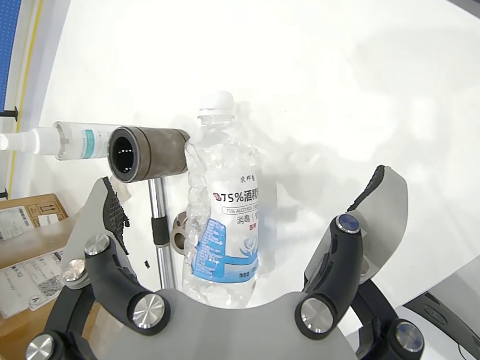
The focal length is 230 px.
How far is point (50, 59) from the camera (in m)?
1.965
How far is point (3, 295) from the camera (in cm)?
29.0
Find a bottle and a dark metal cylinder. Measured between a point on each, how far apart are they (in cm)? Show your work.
Bottle: at (65, 140), depth ≈ 21.9 cm
Dark metal cylinder: at (140, 154), depth ≈ 19.9 cm
Offset in the image plane ≈ 8.0 cm
Depth offset = 21.9 − 19.9 = 2.0 cm
Distance = √(offset in the image plane² + depth offset²) = √(8.0² + 2.0²) = 8.2 cm
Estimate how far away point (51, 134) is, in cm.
21.2
